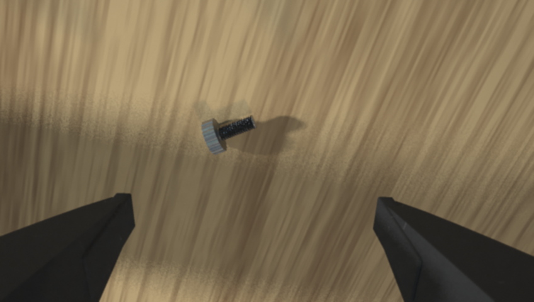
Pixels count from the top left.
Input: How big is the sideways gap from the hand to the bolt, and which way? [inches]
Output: 0.8 in left
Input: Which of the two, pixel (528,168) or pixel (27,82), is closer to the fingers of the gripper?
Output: Pixel (27,82)
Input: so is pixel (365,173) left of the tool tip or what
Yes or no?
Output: No
